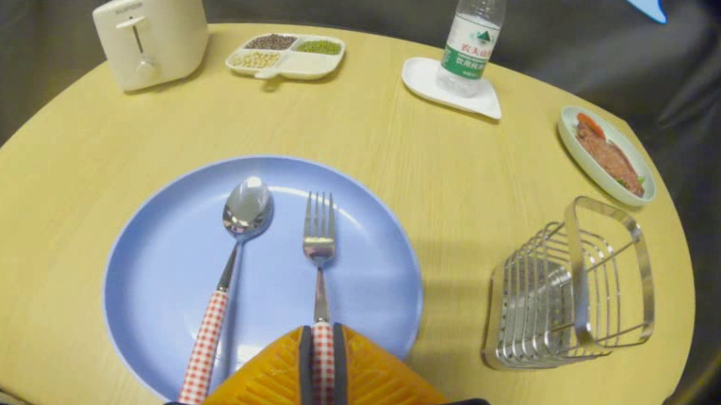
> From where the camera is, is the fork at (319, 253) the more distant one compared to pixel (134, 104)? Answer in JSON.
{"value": false}
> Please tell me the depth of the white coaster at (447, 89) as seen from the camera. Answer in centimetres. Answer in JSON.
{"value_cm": 38.7}
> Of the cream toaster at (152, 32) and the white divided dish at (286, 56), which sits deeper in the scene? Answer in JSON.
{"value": "white divided dish"}
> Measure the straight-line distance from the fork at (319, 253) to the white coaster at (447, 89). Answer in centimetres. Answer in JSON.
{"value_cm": 32.2}
